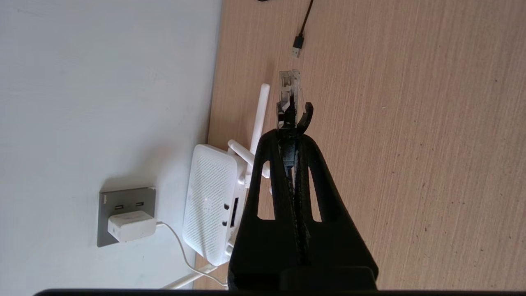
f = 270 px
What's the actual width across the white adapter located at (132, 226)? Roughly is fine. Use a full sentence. The physical width of the white adapter located at (132, 226) comes out to 4 centimeters.
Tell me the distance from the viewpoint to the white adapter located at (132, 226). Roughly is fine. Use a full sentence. The depth of the white adapter located at (132, 226) is 41 centimeters.
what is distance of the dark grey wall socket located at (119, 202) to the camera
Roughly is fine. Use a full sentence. In this image, the depth of the dark grey wall socket located at (119, 202) is roughly 42 centimeters.
